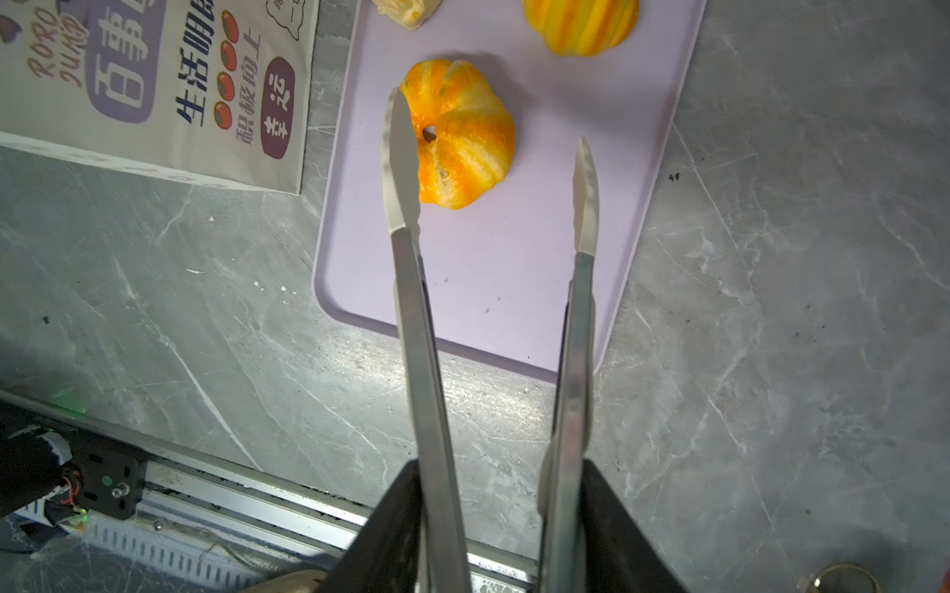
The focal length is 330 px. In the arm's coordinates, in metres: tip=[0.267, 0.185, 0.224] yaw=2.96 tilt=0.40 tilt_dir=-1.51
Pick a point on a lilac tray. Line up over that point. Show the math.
Lilac tray: pixel (496, 248)
Where the gripper would land: (493, 476)
Gap right in the picture ≈ -0.017 m
Gap up in the picture ≈ 0.066 m
Picture right, in the arm's axes = (cos(yaw), sin(yaw)) = (cos(2.96), sin(2.96)) = (-0.984, 0.181)
Picture up, in the arm's axes = (-sin(yaw), cos(yaw)) = (-0.181, -0.984)
Move = gap right * picture right + gap up * picture up = -0.017 * (-0.984, 0.181) + 0.066 * (-0.181, -0.984) = (0.005, -0.068) m
New position = tip + move = (0.267, 0.185) + (0.005, -0.068) = (0.272, 0.117) m
Length of the move = sqrt(0.005^2 + (-0.068)^2) = 0.068 m
Lined up before moving (within 0.02 m)? 0.068 >= 0.02, so no
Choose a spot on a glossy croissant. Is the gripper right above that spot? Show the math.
Glossy croissant: pixel (466, 157)
Where the gripper would land: (493, 476)
Gap right in the picture ≈ -0.036 m
Gap up in the picture ≈ 0.128 m
Picture right, in the arm's axes = (cos(yaw), sin(yaw)) = (cos(2.96), sin(2.96)) = (-0.984, 0.181)
Picture up, in the arm's axes = (-sin(yaw), cos(yaw)) = (-0.181, -0.984)
Move = gap right * picture right + gap up * picture up = -0.036 * (-0.984, 0.181) + 0.128 * (-0.181, -0.984) = (0.012, -0.132) m
New position = tip + move = (0.267, 0.185) + (0.012, -0.132) = (0.279, 0.053) m
Length of the move = sqrt(0.012^2 + (-0.132)^2) = 0.133 m
Lined up (within 0.02 m)? 0.133 >= 0.02, so no
